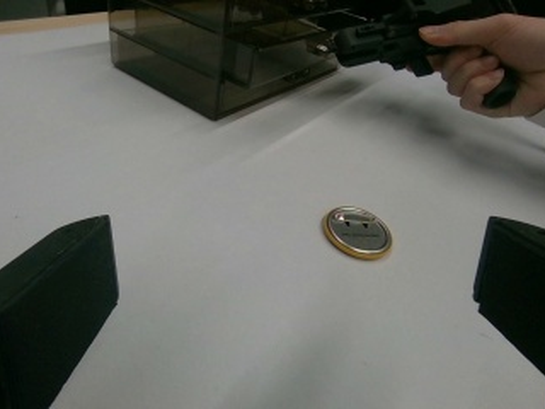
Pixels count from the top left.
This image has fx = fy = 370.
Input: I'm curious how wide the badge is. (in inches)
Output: 1.7
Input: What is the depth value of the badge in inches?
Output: 9.1
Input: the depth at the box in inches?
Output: 10.8
